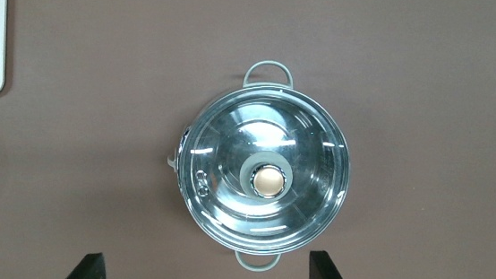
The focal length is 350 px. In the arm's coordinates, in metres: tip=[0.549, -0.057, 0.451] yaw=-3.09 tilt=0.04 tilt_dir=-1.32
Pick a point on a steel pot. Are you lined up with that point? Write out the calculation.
Steel pot: pixel (260, 161)
Going straight down, the gripper lands at: (223, 148)
Gap right in the picture ≈ 0.050 m
Gap up in the picture ≈ -0.001 m
Picture right, in the arm's axes = (cos(yaw), sin(yaw)) = (cos(-3.09), sin(-3.09)) = (-0.999, -0.052)
Picture up, in the arm's axes = (-sin(yaw), cos(yaw)) = (0.052, -0.999)
Move = gap right * picture right + gap up * picture up = 0.050 * (-0.999, -0.052) + (-0.001) * (0.052, -0.999) = (-0.050, -0.002) m
New position = tip + move = (0.549, -0.057) + (-0.050, -0.002) = (0.499, -0.059) m
Distance to move = sqrt((-0.050)^2 + (-0.002)^2) = 0.050 m
Lined up (within 0.02 m)? 0.050 >= 0.02, so no
